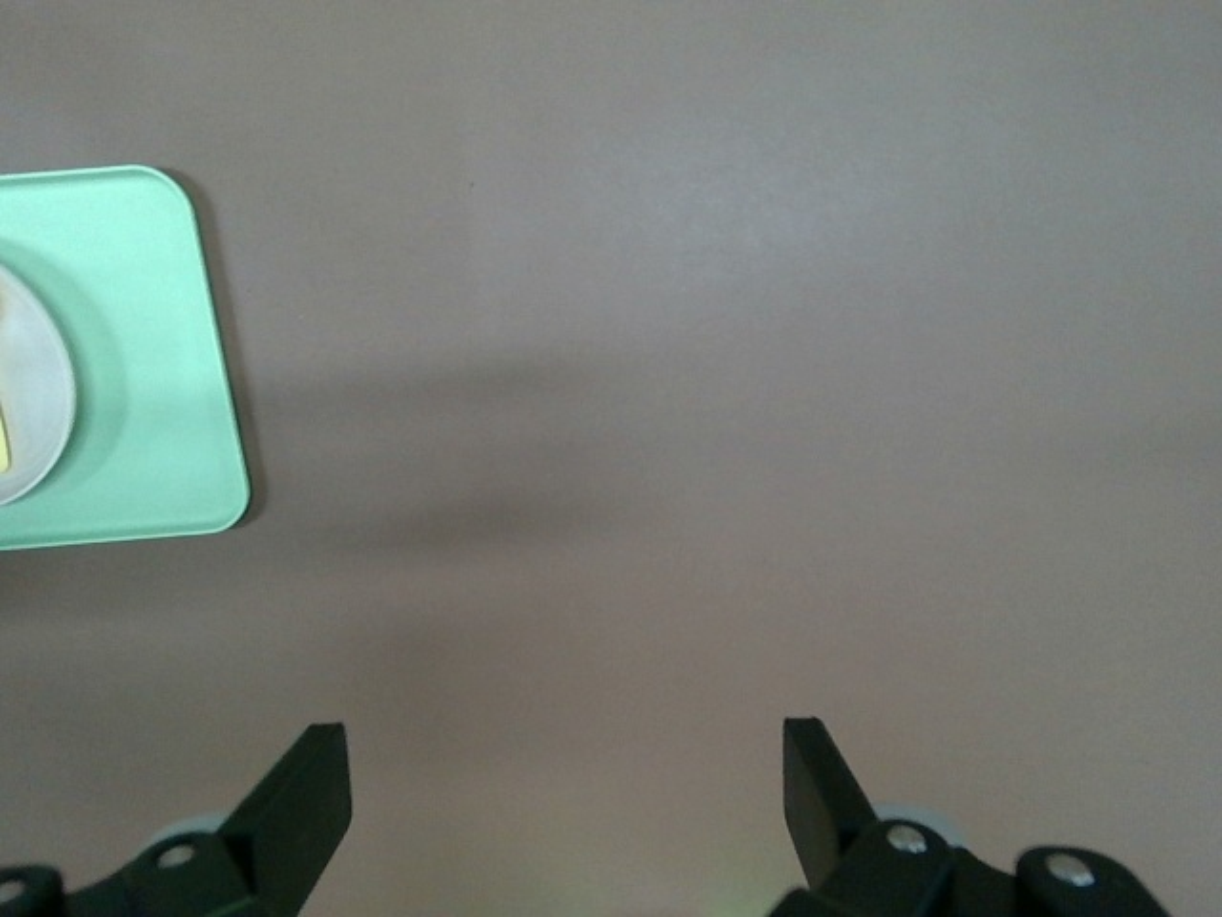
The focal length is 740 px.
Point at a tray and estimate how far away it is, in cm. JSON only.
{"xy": [104, 239], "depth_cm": 51.7}
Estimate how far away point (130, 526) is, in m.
0.57
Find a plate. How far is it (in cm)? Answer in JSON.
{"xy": [35, 367], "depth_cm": 53.5}
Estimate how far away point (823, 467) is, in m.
0.56
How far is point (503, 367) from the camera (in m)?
0.54
